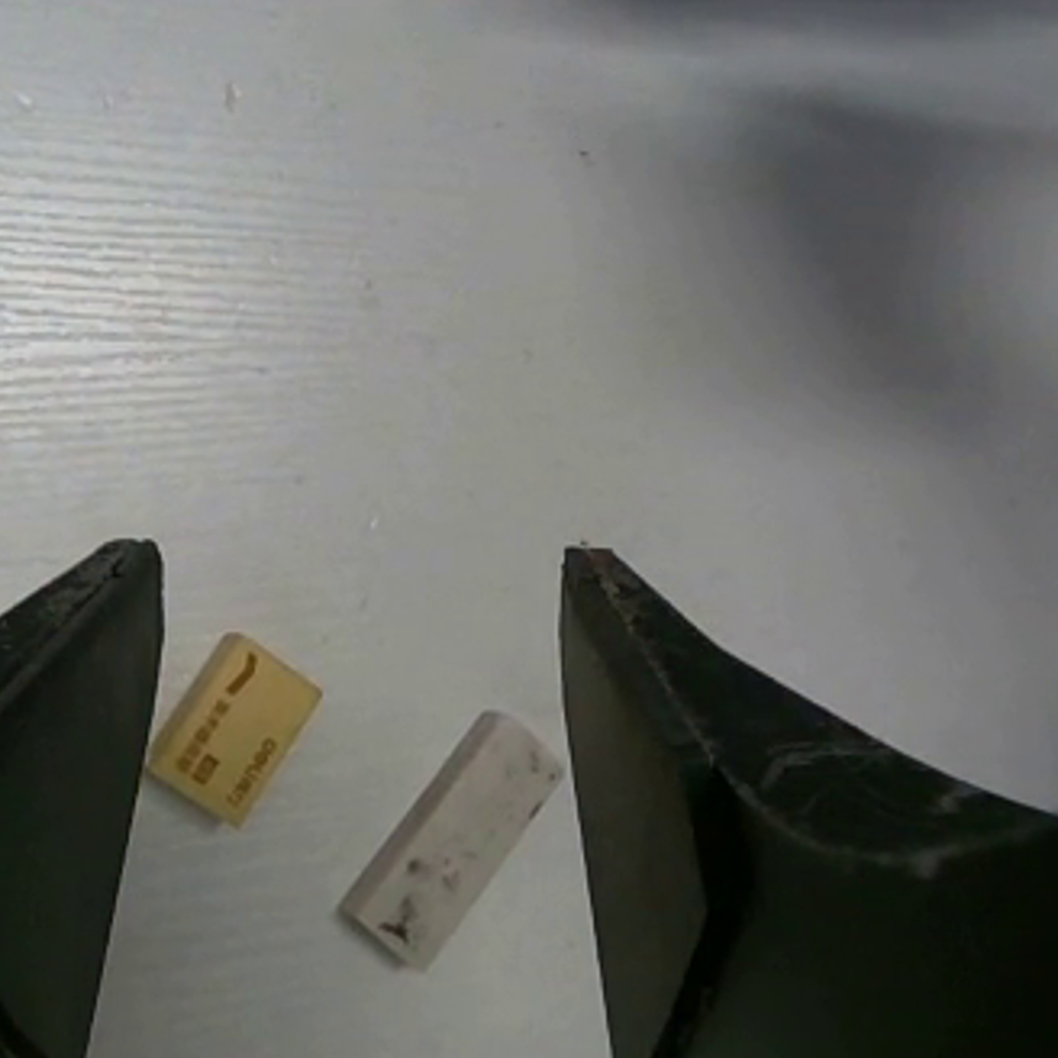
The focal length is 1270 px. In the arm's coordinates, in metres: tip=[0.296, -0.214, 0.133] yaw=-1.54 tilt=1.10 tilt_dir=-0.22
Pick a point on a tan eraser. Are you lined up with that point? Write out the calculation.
Tan eraser: pixel (237, 724)
Spot straight below the gripper: (115, 598)
Gap right in the image ≈ 0.022 m
Gap up in the image ≈ -0.025 m
Image right, in the arm's axes = (cos(yaw), sin(yaw)) = (cos(-1.54), sin(-1.54)) = (0.031, -1.000)
Image up, in the arm's axes = (-sin(yaw), cos(yaw)) = (1.000, 0.031)
Move = gap right * image right + gap up * image up = 0.022 * (0.031, -1.000) + (-0.025) * (1.000, 0.031) = (-0.024, -0.023) m
Target = tip + move = (0.296, -0.214) + (-0.024, -0.023) = (0.272, -0.237) m
Distance to move = sqrt((-0.024)^2 + (-0.023)^2) = 0.033 m
Lined up (within 0.02 m)? 0.033 >= 0.02, so no
